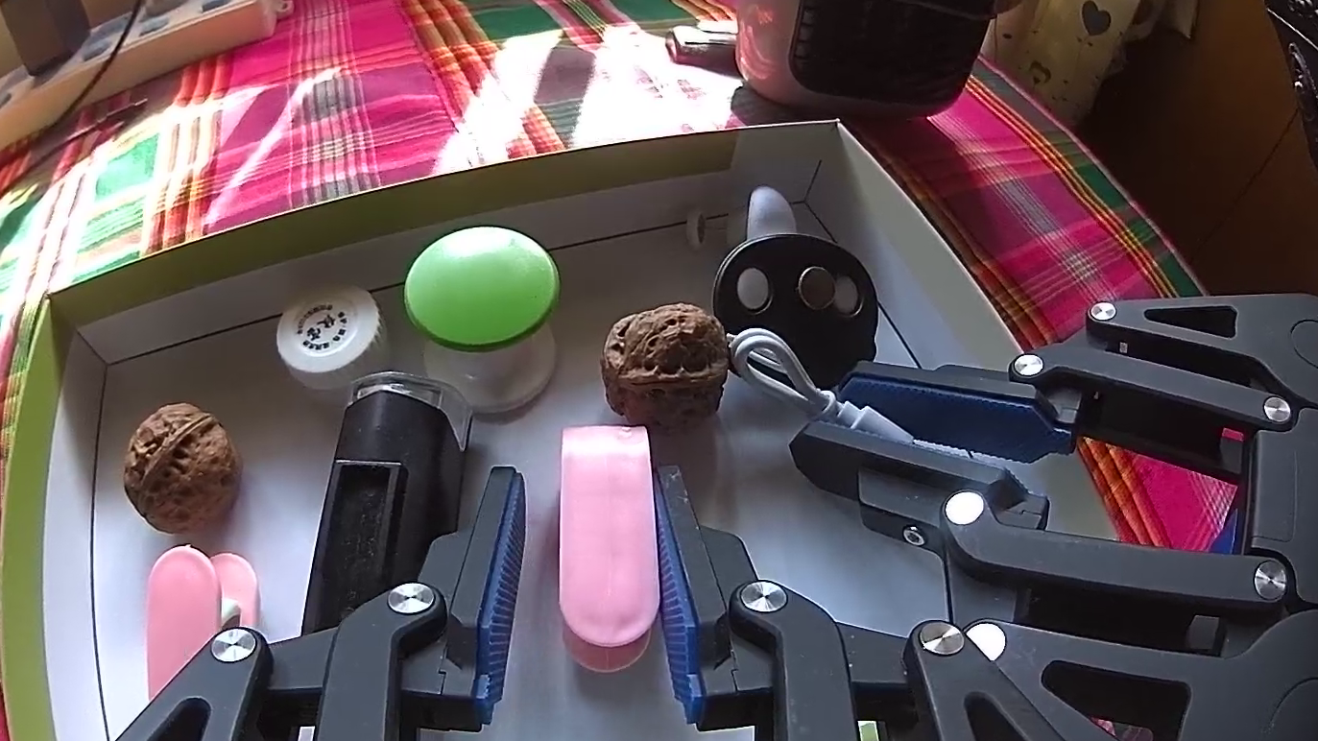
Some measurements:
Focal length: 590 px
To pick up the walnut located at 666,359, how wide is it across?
1.1 in
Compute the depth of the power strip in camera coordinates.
9.3 in
